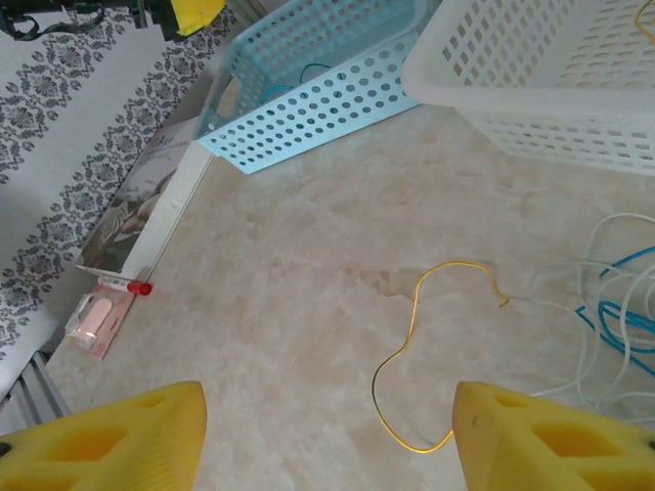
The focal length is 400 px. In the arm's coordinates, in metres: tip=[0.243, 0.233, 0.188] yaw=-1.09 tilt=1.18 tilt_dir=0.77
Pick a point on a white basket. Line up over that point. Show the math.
White basket: pixel (551, 77)
Where the gripper would land: (519, 482)
Gap right in the picture ~ 0.103 m
Gap up in the picture ~ 0.267 m
Picture right, in the arm's axes = (cos(yaw), sin(yaw)) = (cos(-1.09), sin(-1.09)) = (0.462, -0.887)
Picture up, in the arm's axes = (-sin(yaw), cos(yaw)) = (0.887, 0.462)
Move = gap right * picture right + gap up * picture up = 0.103 * (0.462, -0.887) + 0.267 * (0.887, 0.462) = (0.284, 0.032) m
Goal = tip + move = (0.243, 0.233) + (0.284, 0.032) = (0.527, 0.265) m
Length of the move = sqrt(0.284**2 + 0.032**2) = 0.286 m
Already lined up (within 0.02 m)? 0.286 >= 0.02, so no
